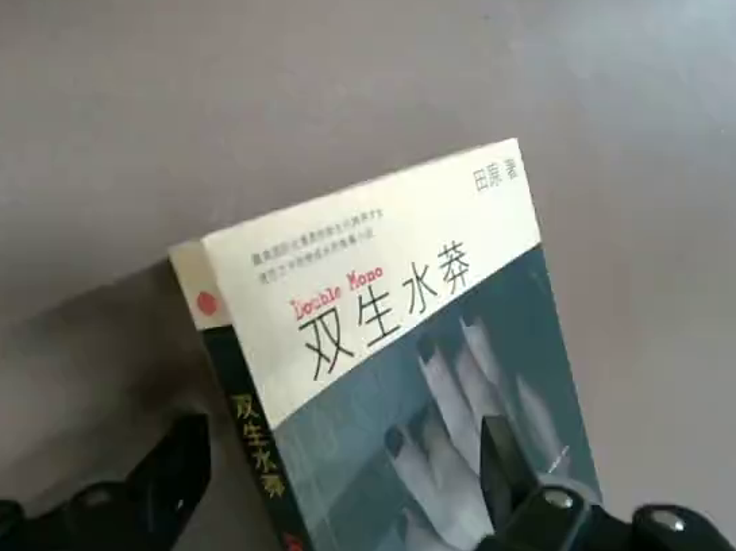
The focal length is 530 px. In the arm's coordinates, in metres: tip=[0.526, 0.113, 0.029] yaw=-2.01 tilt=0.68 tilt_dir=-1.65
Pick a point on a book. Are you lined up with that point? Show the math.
Book: pixel (400, 374)
Spot straight below the gripper: (347, 428)
Gap right in the image ≈ 0.020 m
Gap up in the image ≈ 0.015 m
Image right, in the arm's axes = (cos(yaw), sin(yaw)) = (cos(-2.01), sin(-2.01)) = (-0.425, -0.905)
Image up, in the arm's axes = (-sin(yaw), cos(yaw)) = (0.905, -0.425)
Move = gap right × image right + gap up × image up = 0.020 × (-0.425, -0.905) + 0.015 × (0.905, -0.425) = (0.005, -0.024) m
Goal = tip + move = (0.526, 0.113) + (0.005, -0.024) = (0.531, 0.089) m
Distance to move = √(0.005² + (-0.024)²) = 0.025 m
Lined up (within 0.02 m)? 0.025 ≥ 0.02, so no
